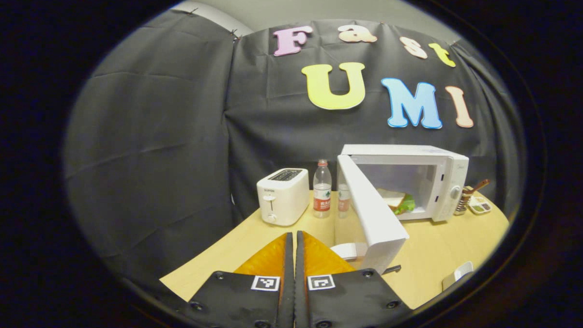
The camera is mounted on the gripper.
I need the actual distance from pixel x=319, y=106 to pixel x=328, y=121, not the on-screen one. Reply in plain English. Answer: Pixel x=319, y=106 and pixel x=328, y=121 sit about 3.9 inches from each other.
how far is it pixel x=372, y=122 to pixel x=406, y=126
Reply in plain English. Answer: The Euclidean distance from pixel x=372, y=122 to pixel x=406, y=126 measures 8.0 inches.
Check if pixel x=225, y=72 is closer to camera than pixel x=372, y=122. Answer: no
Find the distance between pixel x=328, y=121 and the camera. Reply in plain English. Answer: The depth of pixel x=328, y=121 is 29.1 inches.
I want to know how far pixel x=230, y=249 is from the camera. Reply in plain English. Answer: Along the camera's viewing axis, pixel x=230, y=249 is 14.4 inches out.
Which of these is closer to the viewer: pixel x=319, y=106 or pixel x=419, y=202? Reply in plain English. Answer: Pixel x=319, y=106 and pixel x=419, y=202 differ in depth, and the closer of them is pixel x=419, y=202.
